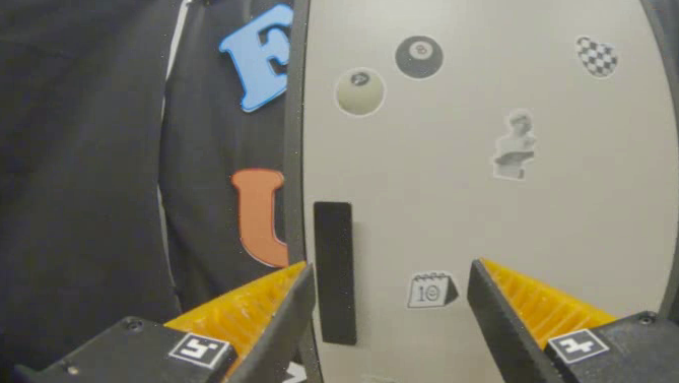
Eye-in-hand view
The distance between the lens and the shut cabinet door near column 493, row 173 is 235 mm.
The distance between the lens and the point at column 517, row 130 is 228 mm.
The distance between the lens and the point at column 107, row 183 is 905 mm.
The distance between the lens and the point at column 415, row 74 is 250 mm.
The distance between the lens and the point at column 279, row 139 is 1035 mm.
The distance between the lens and the point at column 207, row 205 is 1110 mm.
The z-distance from the camera to the point at column 249, row 48 is 1067 mm.
